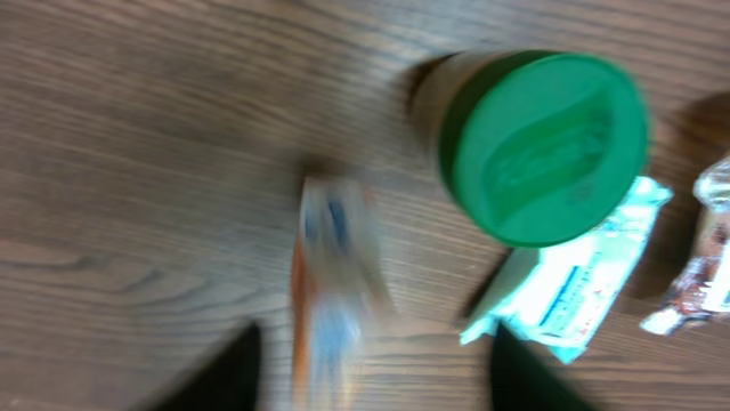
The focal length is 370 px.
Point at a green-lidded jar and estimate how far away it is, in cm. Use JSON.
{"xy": [530, 118], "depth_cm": 11.4}
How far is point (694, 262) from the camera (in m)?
0.207
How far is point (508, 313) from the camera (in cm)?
22.0
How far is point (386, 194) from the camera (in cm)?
21.0
